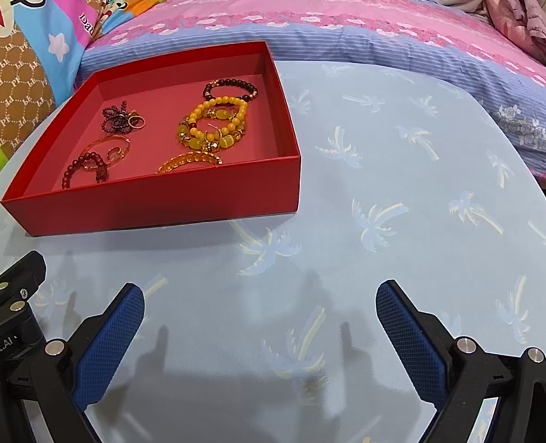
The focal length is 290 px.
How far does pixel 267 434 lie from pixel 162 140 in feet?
0.85

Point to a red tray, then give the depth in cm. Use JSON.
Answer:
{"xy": [166, 201], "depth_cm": 17.7}

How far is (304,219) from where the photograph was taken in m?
0.20

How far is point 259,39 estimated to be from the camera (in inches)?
15.15

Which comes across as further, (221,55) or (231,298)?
(221,55)

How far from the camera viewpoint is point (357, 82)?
324mm

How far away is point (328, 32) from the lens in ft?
1.23

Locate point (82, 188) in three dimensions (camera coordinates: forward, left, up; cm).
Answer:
(15.7, 12.3, 2.0)

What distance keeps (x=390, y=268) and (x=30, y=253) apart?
0.22 meters

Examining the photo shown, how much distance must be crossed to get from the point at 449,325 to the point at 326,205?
0.12 m

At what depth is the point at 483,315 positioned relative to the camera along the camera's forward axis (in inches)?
5.78

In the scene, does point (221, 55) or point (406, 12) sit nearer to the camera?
point (221, 55)

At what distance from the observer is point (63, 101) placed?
37.7 cm

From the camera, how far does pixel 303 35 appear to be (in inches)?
14.87

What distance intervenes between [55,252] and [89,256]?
40 mm

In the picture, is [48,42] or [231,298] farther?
[48,42]

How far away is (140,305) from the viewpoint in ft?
0.33

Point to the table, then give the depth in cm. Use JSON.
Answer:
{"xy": [398, 219], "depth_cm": 19.7}

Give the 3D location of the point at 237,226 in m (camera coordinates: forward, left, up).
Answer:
(0.197, 0.025, -0.004)
